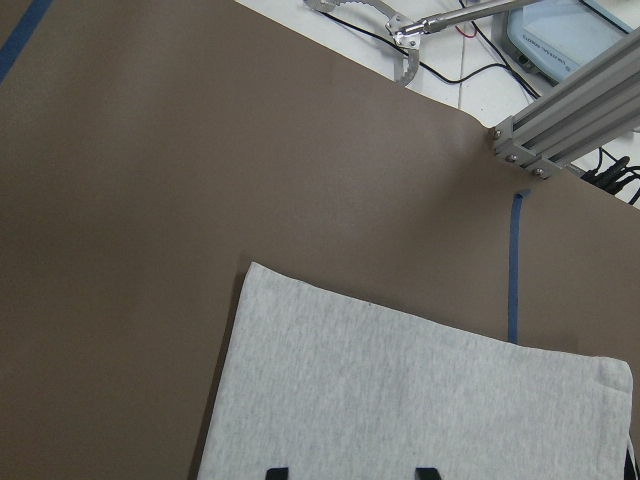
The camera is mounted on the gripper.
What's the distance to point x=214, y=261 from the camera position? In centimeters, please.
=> 29.3 centimeters or so.
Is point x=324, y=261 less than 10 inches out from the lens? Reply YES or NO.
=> NO
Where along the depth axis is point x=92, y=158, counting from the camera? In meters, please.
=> 0.282 meters, roughly.
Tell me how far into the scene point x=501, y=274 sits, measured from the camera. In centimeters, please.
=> It's 39.0 centimeters away.
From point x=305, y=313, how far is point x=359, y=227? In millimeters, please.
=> Roughly 82 millimeters in a straight line.
